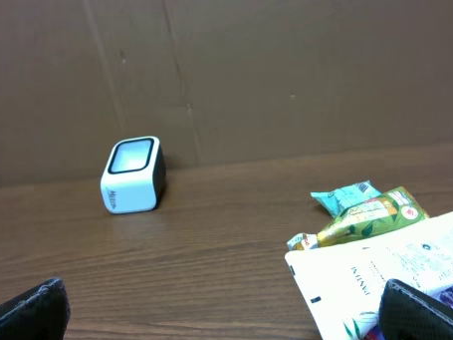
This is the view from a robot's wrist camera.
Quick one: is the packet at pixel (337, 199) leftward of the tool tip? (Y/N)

N

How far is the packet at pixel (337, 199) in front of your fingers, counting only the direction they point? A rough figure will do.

~29cm

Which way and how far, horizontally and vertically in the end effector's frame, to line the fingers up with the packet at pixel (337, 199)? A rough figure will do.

14cm to the right, 12cm down

